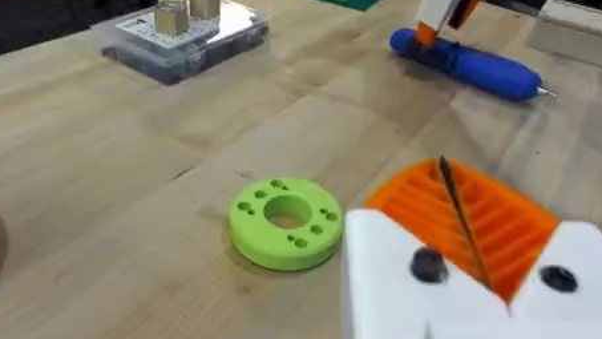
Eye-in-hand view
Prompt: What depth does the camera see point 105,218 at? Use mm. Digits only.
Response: 374

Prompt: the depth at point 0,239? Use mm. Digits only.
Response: 351

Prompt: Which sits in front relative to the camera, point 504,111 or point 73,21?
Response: point 504,111

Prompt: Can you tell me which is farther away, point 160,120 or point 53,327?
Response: point 160,120

